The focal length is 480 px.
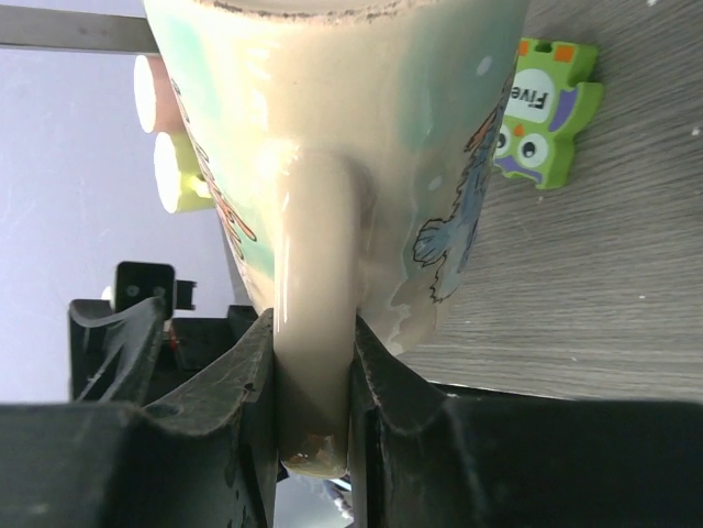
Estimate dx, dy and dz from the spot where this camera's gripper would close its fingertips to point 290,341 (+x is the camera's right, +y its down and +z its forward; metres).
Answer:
(-0.001, -0.003, -0.046)

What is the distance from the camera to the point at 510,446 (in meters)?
0.03

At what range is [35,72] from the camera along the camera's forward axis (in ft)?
2.14

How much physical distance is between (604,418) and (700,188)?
226 millimetres

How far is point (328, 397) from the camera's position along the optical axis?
108 millimetres

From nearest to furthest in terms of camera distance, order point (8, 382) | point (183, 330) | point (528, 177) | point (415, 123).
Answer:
point (415, 123), point (528, 177), point (183, 330), point (8, 382)

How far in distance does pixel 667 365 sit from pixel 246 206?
8.88 inches

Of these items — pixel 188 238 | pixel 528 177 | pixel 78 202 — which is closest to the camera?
pixel 528 177

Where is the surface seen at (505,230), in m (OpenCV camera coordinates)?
(0.094, -0.020, 0.296)

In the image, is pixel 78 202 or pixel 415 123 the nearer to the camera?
pixel 415 123

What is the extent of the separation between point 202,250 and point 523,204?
0.59 meters

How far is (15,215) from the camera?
62.1cm

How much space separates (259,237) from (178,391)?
0.133 ft

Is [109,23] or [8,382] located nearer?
[109,23]

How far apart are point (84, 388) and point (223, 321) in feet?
0.33

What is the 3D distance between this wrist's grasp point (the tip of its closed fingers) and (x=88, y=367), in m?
0.17

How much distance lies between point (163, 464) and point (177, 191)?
45.8 centimetres

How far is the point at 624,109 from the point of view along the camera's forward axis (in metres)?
0.23

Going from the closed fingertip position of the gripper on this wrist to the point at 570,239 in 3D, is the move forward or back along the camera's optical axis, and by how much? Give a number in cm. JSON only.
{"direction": "forward", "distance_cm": 11.5}

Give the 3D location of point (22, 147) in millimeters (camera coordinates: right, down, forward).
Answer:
(-459, -162, 633)

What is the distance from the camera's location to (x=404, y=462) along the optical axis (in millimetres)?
53

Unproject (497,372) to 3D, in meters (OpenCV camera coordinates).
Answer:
(0.096, 0.072, 0.319)

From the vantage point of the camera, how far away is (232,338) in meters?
0.31

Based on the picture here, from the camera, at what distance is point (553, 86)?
238mm

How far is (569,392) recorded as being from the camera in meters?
0.28

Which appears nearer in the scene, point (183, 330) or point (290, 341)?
point (290, 341)

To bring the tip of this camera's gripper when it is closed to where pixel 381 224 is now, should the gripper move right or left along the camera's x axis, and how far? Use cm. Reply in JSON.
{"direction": "right", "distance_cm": 1.9}
